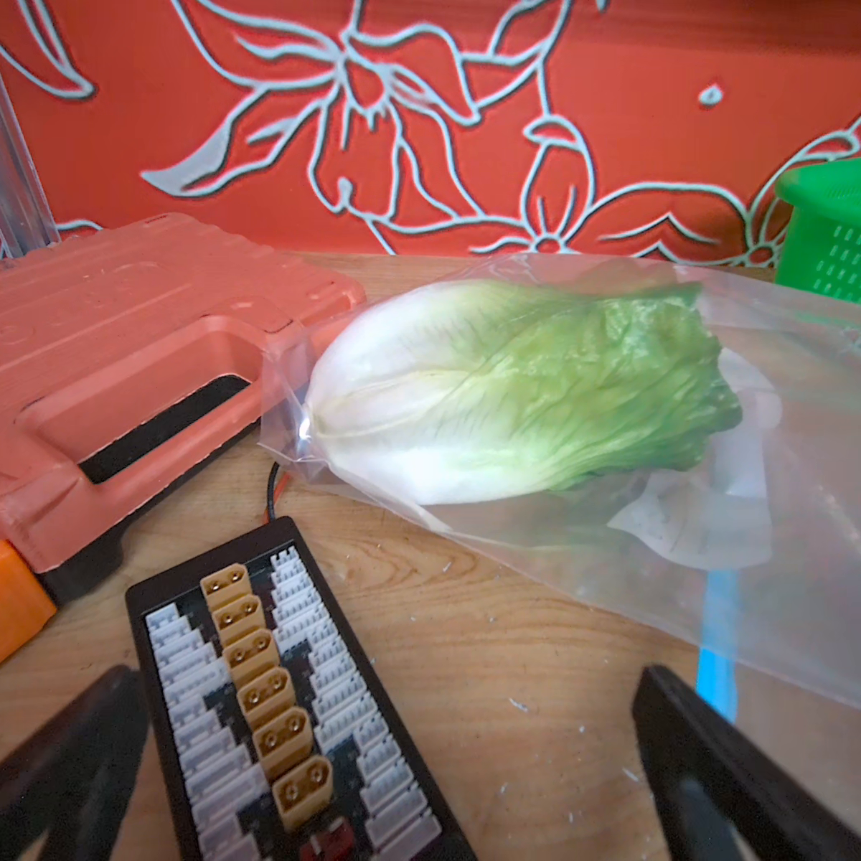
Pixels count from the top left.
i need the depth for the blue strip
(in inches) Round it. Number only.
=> 7
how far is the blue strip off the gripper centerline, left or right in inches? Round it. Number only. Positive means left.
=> -5
